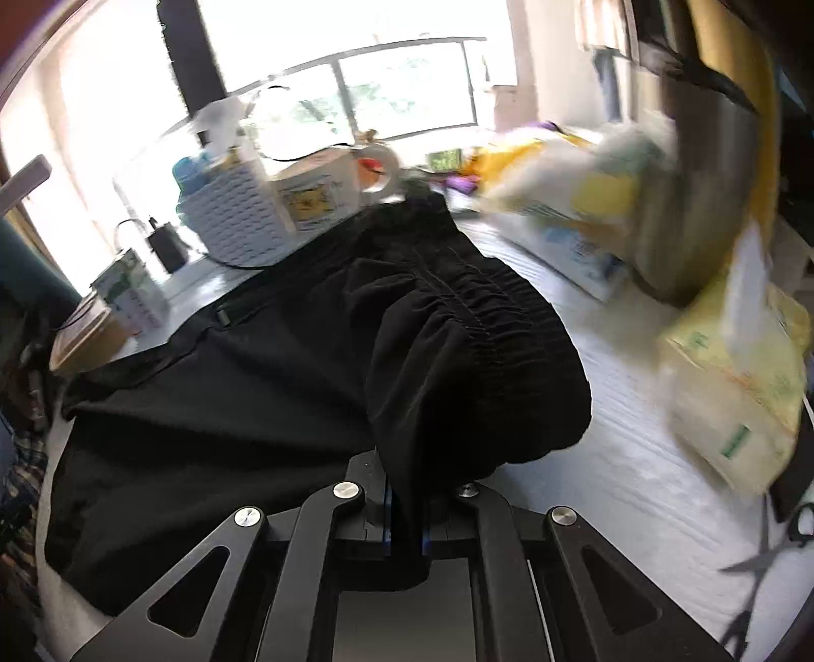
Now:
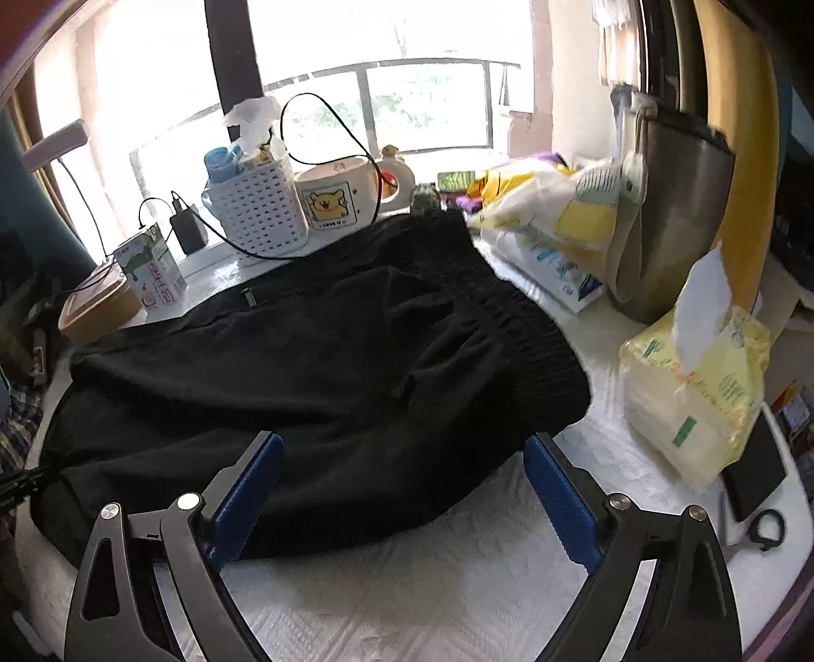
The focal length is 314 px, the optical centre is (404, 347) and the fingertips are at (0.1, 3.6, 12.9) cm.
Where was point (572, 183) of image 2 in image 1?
[586, 152]
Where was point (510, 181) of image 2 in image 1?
[511, 154]
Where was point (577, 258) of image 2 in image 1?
[597, 237]
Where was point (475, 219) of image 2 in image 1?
[474, 201]
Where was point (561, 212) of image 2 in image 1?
[577, 185]
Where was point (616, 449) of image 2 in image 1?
[660, 461]
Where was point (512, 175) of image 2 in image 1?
[512, 148]
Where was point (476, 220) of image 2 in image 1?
[475, 202]
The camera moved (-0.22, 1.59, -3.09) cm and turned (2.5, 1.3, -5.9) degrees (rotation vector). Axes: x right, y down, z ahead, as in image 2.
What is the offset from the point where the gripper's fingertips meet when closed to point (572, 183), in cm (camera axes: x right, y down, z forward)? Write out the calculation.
Same point in image 1: (586, 152)
Lens distortion: too large to triangulate
Depth ≈ 15.6 cm
Right of the camera ≈ 10.5 cm
Down from the camera ≈ -10.2 cm
From the fingertips = (right, down, depth) - fingertips = (10.5, -10.2, 15.6) - (0.1, 3.6, 12.9) = (10.4, -13.8, 2.7) cm
Would closing now pinch that exact spot? no
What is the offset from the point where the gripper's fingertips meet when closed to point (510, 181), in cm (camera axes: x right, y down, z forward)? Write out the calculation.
Same point in image 1: (511, 154)
Lens distortion: too large to triangulate
Depth ≈ 24.9 cm
Right of the camera ≈ 9.8 cm
Down from the camera ≈ -15.3 cm
From the fingertips = (right, down, depth) - fingertips = (9.8, -15.3, 24.9) - (0.1, 3.6, 12.9) = (9.7, -18.9, 12.0) cm
Would closing now pinch that exact spot? no
